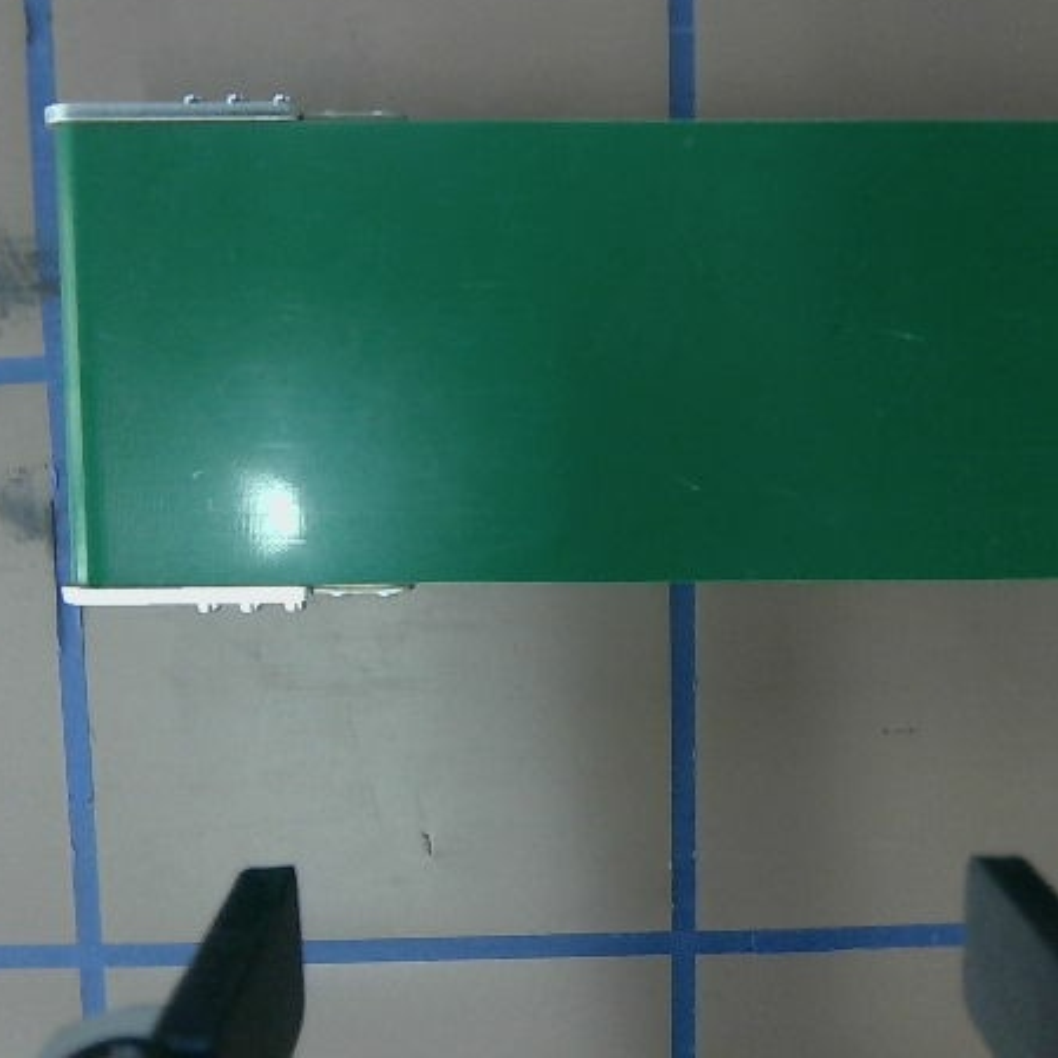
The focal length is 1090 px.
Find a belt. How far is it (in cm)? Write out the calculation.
Pixel: (677, 352)
Opposite edges: (669, 123), (669, 580)
Span in pixels = 580 - 123 = 457 px
True span ≈ 14.7 cm
Distance = focal length * true span / span in pixels = 1090 * 14.7 / 457 = 35.1 cm
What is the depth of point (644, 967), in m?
0.446
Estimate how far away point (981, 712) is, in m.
0.439
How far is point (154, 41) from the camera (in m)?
0.412
